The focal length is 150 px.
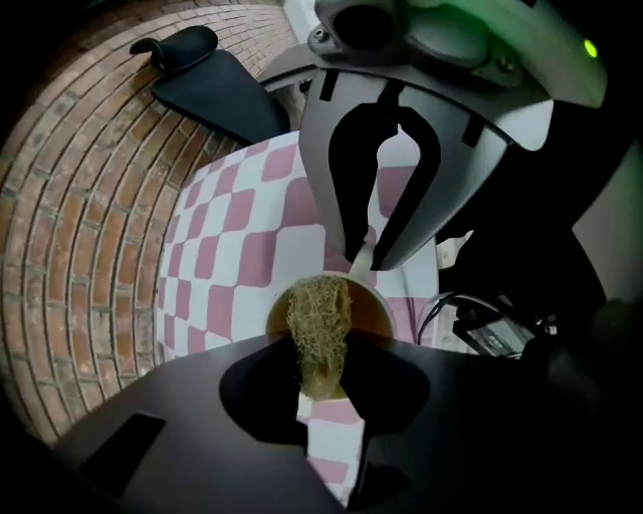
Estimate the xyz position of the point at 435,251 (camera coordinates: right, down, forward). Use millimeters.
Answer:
(139, -5, 160)

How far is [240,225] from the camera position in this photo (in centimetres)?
24.7

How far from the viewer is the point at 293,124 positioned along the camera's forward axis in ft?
2.95

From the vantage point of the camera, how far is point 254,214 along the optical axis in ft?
0.80

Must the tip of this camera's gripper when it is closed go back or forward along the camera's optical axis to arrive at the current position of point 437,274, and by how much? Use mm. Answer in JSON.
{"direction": "forward", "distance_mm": 45}

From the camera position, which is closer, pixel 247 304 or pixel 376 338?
pixel 376 338

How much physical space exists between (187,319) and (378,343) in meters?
0.36

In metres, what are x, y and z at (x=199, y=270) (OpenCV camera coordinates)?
(-0.242, 0.029, 0.255)

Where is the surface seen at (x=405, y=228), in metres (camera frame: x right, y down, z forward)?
(0.043, -0.014, 0.072)

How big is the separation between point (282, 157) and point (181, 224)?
320 millimetres

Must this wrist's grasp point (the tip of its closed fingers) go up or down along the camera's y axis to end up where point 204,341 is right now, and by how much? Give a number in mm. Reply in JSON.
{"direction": "down", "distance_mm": 107}

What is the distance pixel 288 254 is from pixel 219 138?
0.64 m

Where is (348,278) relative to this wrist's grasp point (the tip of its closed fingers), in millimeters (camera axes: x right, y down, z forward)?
(10, -38, -9)

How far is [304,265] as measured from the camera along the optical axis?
7.83 inches

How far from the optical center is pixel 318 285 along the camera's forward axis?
0.10 m

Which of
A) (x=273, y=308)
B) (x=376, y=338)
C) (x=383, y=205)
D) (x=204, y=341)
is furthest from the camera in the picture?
(x=204, y=341)

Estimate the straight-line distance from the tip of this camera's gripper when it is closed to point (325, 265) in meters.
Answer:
0.09

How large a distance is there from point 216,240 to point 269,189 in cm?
14.1

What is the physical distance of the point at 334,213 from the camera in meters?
0.09

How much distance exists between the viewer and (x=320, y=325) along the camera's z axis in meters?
0.09

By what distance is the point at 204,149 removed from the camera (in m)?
0.40

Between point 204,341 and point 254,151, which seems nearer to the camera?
point 204,341

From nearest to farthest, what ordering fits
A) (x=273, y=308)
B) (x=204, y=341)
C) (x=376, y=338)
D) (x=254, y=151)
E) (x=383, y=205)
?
1. (x=376, y=338)
2. (x=273, y=308)
3. (x=383, y=205)
4. (x=204, y=341)
5. (x=254, y=151)

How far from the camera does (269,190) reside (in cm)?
24.6

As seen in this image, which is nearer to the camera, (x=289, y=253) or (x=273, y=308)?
(x=273, y=308)

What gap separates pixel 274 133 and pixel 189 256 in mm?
508

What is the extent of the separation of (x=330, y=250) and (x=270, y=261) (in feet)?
0.29
